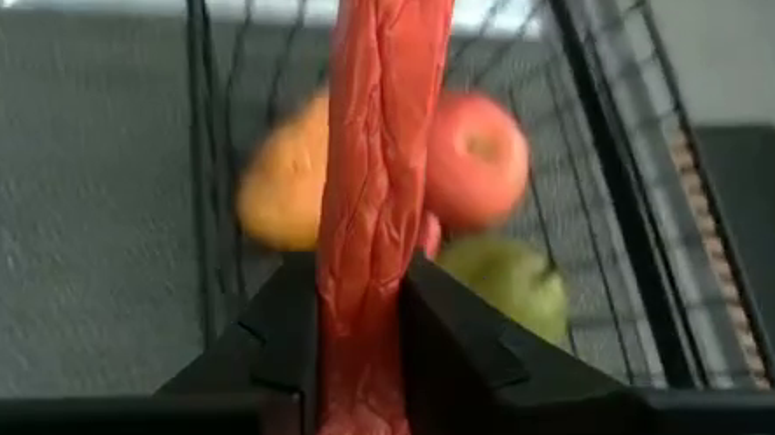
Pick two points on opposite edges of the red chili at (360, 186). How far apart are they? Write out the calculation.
Physical span ≈ 1.6 cm
Opposite edges: (325, 184), (424, 190)
Span in pixels = √((424 − 325)² + (190 − 184)²) = 99 px
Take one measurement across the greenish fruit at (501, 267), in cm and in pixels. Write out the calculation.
Physical span ≈ 6.3 cm
Opposite edges: (459, 237), (567, 315)
Span in pixels = √((567 − 459)² + (315 − 237)²) = 133 px
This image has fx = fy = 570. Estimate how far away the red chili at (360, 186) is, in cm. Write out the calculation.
Distance = focal length × physical span ÷ span in pixels = 570 × 1.6 ÷ 99 = 9.2 cm
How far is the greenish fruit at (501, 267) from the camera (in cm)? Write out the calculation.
Distance = focal length × physical span ÷ span in pixels = 570 × 6.3 ÷ 133 = 27.0 cm
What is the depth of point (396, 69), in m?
0.086
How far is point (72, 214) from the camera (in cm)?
28.5
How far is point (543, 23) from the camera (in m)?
0.436
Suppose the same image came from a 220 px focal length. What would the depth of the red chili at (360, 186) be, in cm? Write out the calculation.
Distance = focal length × physical span ÷ span in pixels = 220 × 1.6 ÷ 99 = 3.6 cm
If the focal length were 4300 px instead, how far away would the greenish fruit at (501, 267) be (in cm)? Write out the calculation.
Distance = focal length × physical span ÷ span in pixels = 4300 × 6.3 ÷ 133 = 203.7 cm
